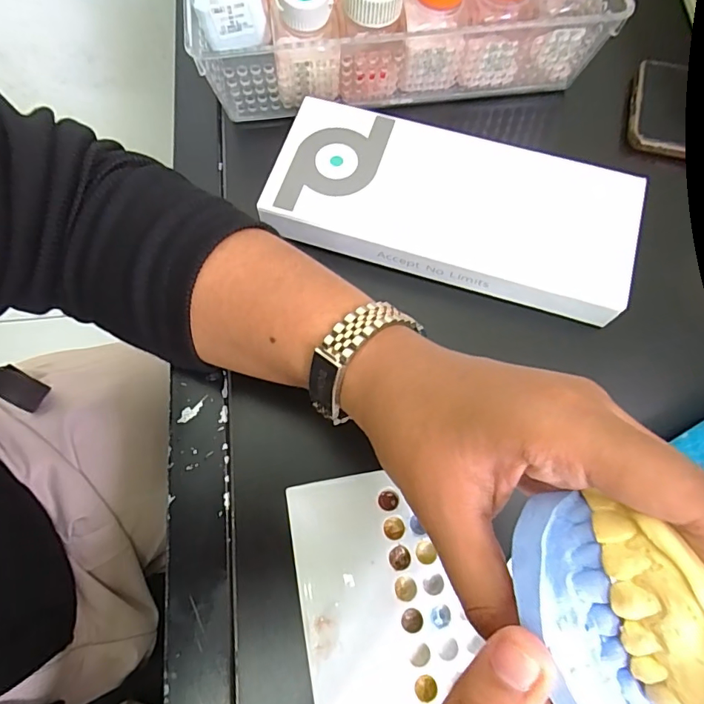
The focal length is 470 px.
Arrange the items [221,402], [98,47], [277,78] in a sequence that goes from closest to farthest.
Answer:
[221,402] < [277,78] < [98,47]

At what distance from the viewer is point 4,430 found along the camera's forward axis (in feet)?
1.177

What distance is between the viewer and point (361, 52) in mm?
279

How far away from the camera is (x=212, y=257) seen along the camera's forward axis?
20.7 centimetres

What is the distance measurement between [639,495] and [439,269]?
183 millimetres

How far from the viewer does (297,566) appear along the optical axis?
23.2 centimetres

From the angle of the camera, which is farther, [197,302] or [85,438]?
[85,438]

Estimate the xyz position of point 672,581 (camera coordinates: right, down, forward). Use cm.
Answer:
(7.5, 5.3, 10.9)

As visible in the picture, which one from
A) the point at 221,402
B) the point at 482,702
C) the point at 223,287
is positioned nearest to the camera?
the point at 482,702

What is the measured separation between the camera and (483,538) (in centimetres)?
13.8

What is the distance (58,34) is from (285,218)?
0.440m

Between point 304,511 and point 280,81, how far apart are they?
0.852 feet

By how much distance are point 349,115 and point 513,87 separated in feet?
0.400

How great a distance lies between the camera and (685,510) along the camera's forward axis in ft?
0.358

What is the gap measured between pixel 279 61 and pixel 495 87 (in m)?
0.149

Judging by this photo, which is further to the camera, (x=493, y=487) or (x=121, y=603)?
(x=121, y=603)

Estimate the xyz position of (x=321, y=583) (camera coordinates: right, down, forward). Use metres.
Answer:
(-0.015, 0.113, 0.229)

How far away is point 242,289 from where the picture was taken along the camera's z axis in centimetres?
19.7

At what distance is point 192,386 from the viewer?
0.267m

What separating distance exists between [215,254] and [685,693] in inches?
8.19

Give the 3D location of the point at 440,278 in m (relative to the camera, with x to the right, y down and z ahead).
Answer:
(0.053, -0.044, 0.282)

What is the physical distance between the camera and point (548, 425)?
0.127 m

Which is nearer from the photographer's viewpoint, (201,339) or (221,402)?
(201,339)
